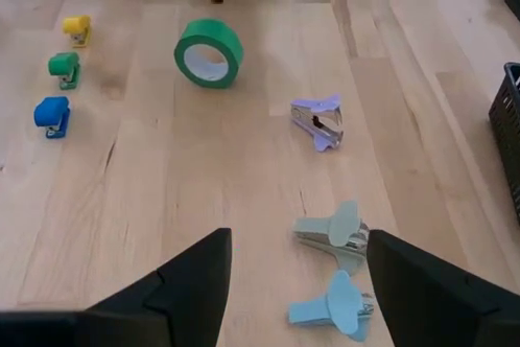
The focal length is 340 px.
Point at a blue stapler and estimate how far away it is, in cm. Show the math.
Pixel: (51, 110)
Opposite edges: (52, 97), (52, 138)
Size in pixels = 138 - 97 = 41 px
Physical size ≈ 3.6 cm
Depth = focal length × physical size / size in pixels = 340 × 3.6 / 41 = 29.9 cm
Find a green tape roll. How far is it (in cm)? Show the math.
Pixel: (207, 31)
Opposite edges: (195, 82), (224, 24)
Size in pixels = √((224 - 195)² + (82 - 24)²) = 65 px
Physical size ≈ 6.2 cm
Depth = focal length × physical size / size in pixels = 340 × 6.2 / 65 = 32.4 cm
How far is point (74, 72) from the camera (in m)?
0.34
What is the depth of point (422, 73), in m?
0.37
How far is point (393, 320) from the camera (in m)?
0.09
